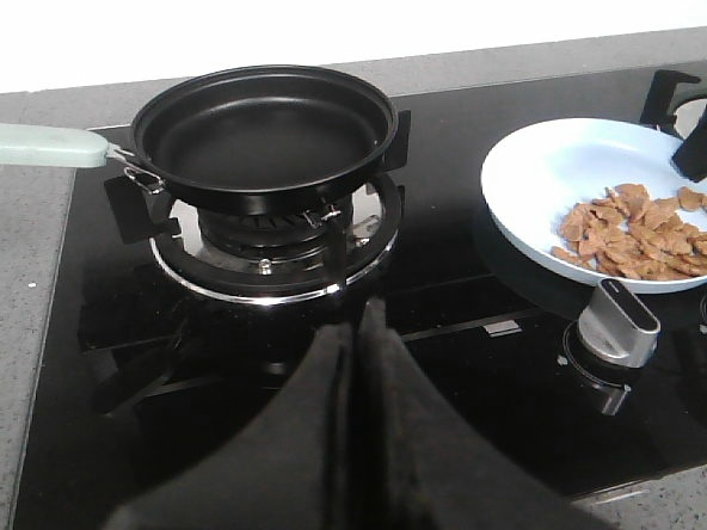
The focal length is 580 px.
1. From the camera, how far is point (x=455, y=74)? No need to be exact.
627 mm
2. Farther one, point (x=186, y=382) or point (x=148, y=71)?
point (x=148, y=71)
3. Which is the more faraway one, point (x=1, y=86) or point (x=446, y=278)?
point (x=1, y=86)
